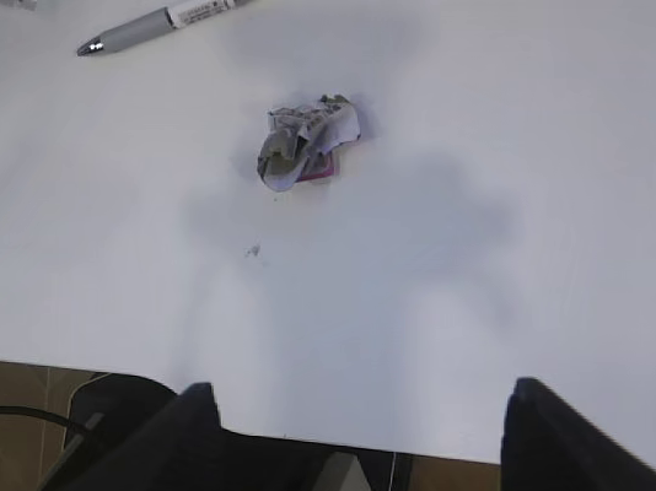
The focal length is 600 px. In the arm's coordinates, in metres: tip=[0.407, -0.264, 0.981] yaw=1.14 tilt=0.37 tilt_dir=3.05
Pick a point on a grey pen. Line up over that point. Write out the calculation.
Grey pen: pixel (162, 21)
Going straight down, the gripper lands at: (398, 292)
Offset right in the image ≈ -0.124 m
Offset up in the image ≈ 0.141 m
Image right, in the arm's axes = (cos(yaw), sin(yaw)) = (cos(1.14), sin(1.14)) = (0.418, 0.909)
Image up, in the arm's axes = (-sin(yaw), cos(yaw)) = (-0.909, 0.418)
Move = offset right × image right + offset up × image up = -0.124 × (0.418, 0.909) + 0.141 × (-0.909, 0.418) = (-0.180, -0.054) m
Target = tip + move = (0.407, -0.264) + (-0.180, -0.054) = (0.227, -0.318) m
Distance to move = √((-0.180)² + (-0.054)²) = 0.188 m
Lined up before the move (within 0.02 m)? 0.188 ≥ 0.02, so no
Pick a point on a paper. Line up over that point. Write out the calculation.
Paper: pixel (307, 131)
Going straight down, the gripper lands at: (398, 292)
Offset right in the image ≈ -0.042 m
Offset up in the image ≈ 0.080 m
Image right, in the arm's axes = (cos(yaw), sin(yaw)) = (cos(1.14), sin(1.14)) = (0.418, 0.909)
Image up, in the arm's axes = (-sin(yaw), cos(yaw)) = (-0.909, 0.418)
Move = offset right × image right + offset up × image up = -0.042 × (0.418, 0.909) + 0.080 × (-0.909, 0.418) = (-0.090, -0.005) m
Target = tip + move = (0.407, -0.264) + (-0.090, -0.005) = (0.317, -0.269) m
Distance to move = √((-0.090)² + (-0.005)²) = 0.090 m
Lined up before the move (within 0.02 m)? 0.090 ≥ 0.02, so no
